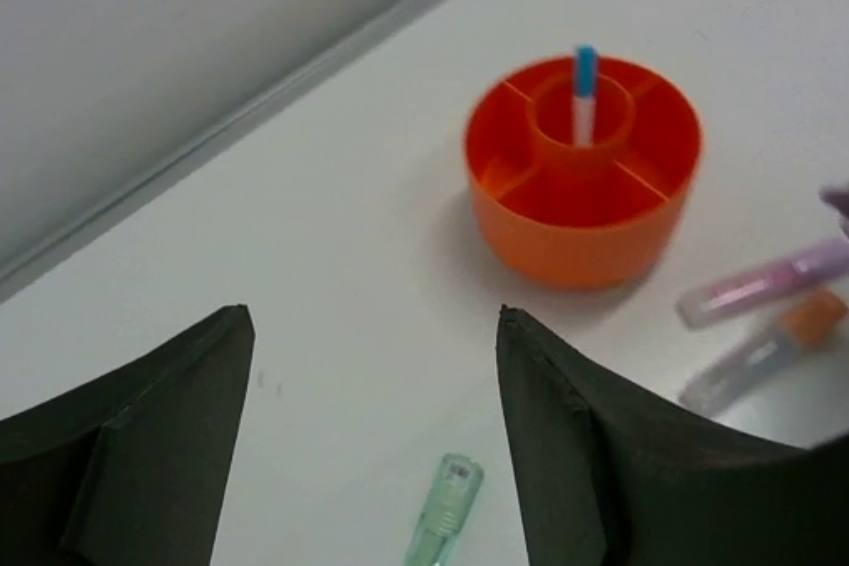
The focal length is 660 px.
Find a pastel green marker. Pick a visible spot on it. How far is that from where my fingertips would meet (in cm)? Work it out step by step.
Where the fingertips would meet: pixel (367, 324), depth ~ 14.9 cm
Pastel green marker: pixel (438, 525), depth ~ 38.7 cm
Ahead = object depth - fingertip depth = 38.7 - 14.9 = 23.8 cm
Right of the fingertips ~ 3.1 cm
Down from the fingertips ~ 14.9 cm
Straight-line distance = sqrt(ahead**2 + right**2 + down**2) = sqrt(23.8**2 + 3.1**2 + 14.9**2) = 28.2 cm
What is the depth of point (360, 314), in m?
0.488
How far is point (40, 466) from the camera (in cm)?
6.5
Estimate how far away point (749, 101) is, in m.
0.527
